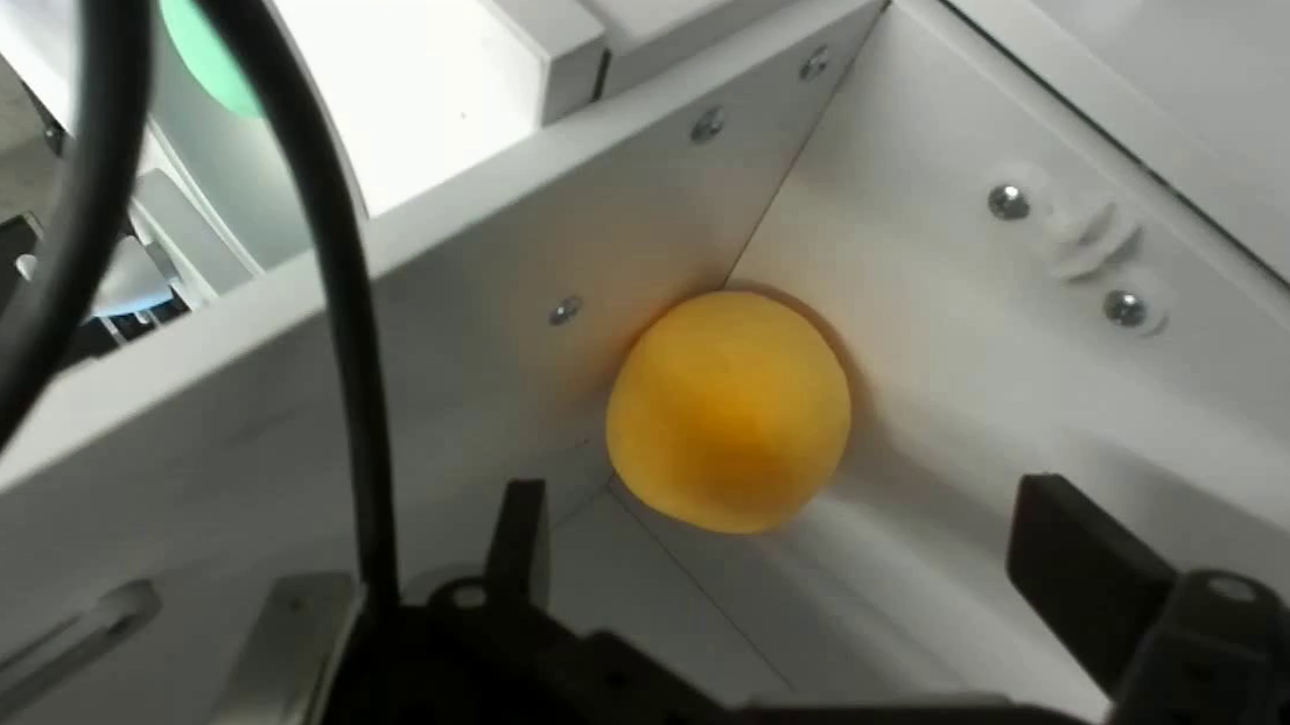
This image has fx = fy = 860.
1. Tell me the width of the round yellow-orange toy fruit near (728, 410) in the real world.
Roughly 6.6 cm.
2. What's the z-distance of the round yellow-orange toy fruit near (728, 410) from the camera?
Roughly 22.1 cm.
